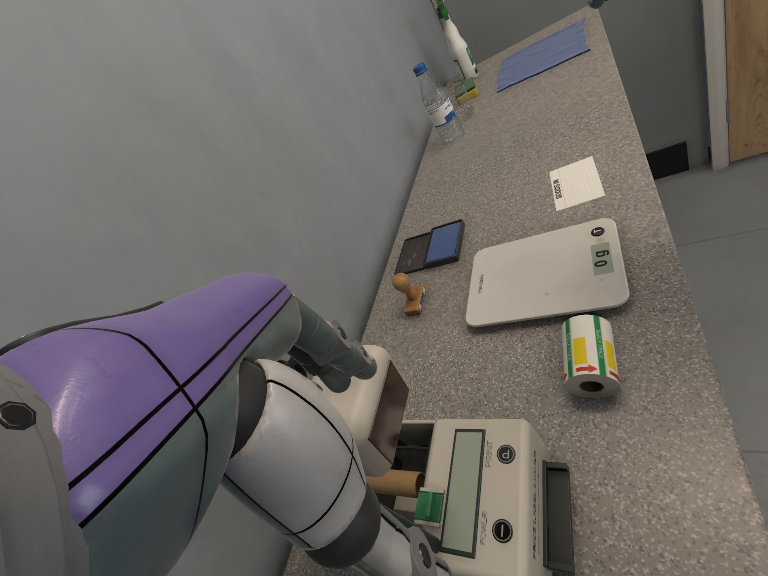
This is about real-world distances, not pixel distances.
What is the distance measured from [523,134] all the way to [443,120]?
0.224 meters

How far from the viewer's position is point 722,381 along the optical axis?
1156mm

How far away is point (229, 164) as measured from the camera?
0.575 m

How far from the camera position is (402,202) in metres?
0.999

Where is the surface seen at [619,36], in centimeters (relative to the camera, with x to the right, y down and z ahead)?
(87.8, -93.7, 144.2)

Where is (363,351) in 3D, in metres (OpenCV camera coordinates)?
(-0.010, 0.032, 0.196)

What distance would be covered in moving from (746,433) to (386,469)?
1.287 m

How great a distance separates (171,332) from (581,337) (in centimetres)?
45.2

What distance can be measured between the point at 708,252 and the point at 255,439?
1.841 metres

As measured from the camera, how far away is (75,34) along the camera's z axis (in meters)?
0.435

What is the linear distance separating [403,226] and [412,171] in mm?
240

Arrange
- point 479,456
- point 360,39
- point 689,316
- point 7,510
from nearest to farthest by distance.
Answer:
point 7,510 < point 479,456 < point 689,316 < point 360,39

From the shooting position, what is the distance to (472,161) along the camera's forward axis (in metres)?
0.951

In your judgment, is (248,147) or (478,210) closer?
(248,147)

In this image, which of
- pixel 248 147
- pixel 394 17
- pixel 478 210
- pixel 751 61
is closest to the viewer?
pixel 248 147

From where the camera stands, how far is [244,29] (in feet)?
2.142

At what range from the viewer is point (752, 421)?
41.75 inches

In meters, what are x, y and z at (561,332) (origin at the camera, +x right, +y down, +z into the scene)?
(0.237, 0.059, 0.516)

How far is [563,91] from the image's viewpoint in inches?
36.74

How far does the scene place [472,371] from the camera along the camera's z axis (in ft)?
1.810

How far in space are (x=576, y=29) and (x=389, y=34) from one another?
541 mm

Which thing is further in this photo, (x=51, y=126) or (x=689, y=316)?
(x=689, y=316)

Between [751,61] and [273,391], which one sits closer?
[273,391]
